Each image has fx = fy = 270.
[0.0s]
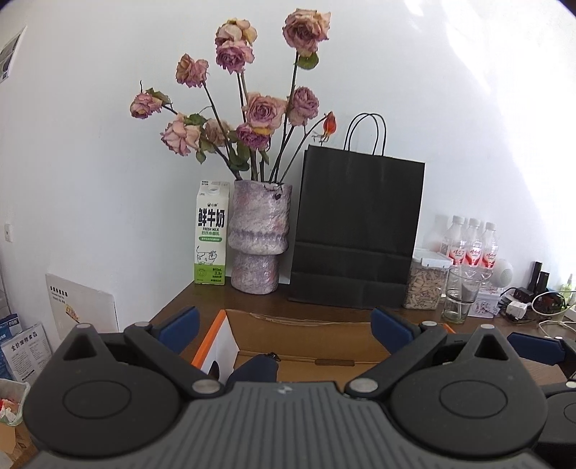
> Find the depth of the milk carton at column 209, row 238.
57.5 centimeters
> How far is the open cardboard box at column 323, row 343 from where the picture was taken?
35.2 centimeters
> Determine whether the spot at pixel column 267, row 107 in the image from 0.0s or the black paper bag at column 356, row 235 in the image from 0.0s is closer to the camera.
The spot at pixel column 267, row 107 in the image from 0.0s
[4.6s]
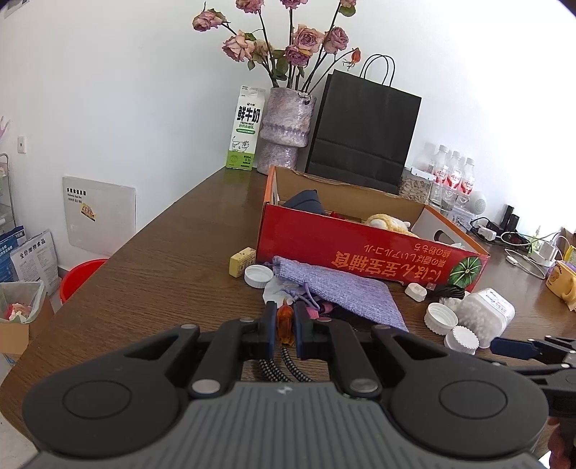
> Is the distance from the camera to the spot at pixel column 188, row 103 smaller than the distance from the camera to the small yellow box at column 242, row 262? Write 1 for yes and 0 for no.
0
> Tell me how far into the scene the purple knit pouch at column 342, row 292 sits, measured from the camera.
23.1 centimeters
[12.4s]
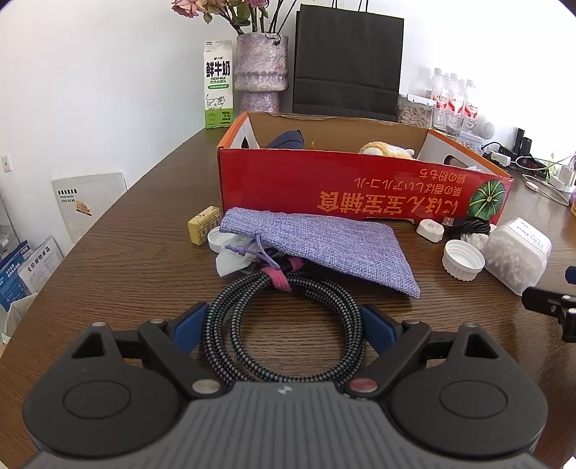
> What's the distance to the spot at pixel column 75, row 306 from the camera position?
15.3 centimeters
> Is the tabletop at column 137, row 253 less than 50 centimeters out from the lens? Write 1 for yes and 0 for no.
1
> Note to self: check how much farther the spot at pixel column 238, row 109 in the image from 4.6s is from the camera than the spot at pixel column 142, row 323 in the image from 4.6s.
45.4 centimeters
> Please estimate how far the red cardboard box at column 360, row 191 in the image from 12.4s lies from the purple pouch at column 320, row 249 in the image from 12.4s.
9.3 centimeters
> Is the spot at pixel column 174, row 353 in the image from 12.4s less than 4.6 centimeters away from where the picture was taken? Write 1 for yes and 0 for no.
0
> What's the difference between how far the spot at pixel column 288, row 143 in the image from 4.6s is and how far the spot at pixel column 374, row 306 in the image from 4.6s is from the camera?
42.3 centimeters
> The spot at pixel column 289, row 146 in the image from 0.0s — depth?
59.0 centimeters
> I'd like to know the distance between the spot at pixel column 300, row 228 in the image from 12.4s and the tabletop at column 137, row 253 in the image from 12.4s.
14.3 centimeters
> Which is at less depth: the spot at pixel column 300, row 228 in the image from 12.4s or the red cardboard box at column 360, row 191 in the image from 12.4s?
The spot at pixel column 300, row 228 in the image from 12.4s
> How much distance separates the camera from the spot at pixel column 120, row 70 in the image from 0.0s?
59.1 centimeters
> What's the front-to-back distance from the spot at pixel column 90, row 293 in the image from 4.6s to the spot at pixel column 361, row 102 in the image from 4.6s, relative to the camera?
42.3 centimeters
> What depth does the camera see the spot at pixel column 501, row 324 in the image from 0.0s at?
47.2 centimeters
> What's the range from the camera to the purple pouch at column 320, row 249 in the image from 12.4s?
16.6 centimeters
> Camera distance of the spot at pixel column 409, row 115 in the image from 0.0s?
56.9 centimeters
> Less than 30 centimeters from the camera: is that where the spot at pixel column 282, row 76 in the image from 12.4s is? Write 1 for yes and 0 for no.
0
